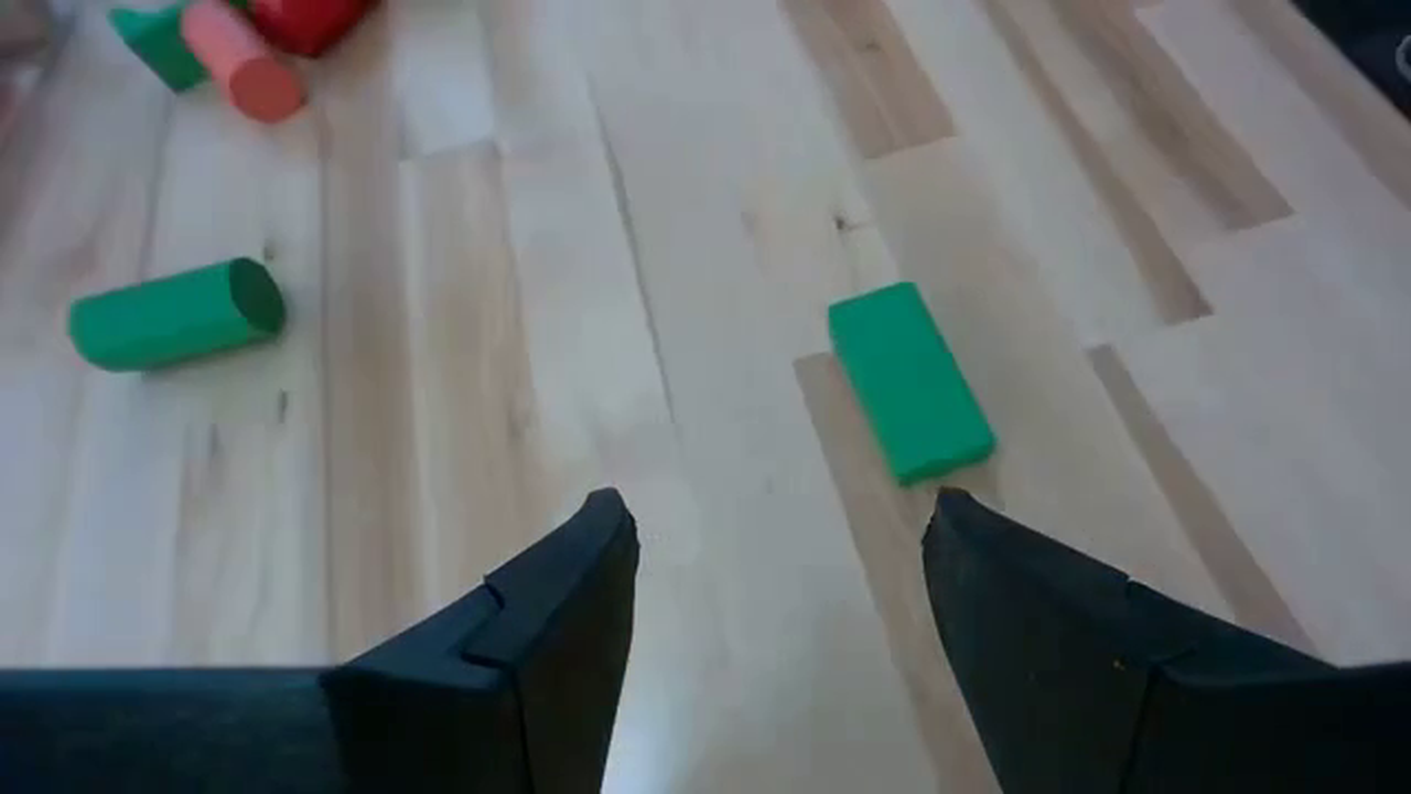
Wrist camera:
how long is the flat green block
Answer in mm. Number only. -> 63
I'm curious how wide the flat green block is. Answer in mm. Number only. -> 32
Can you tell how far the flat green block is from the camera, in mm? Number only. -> 216
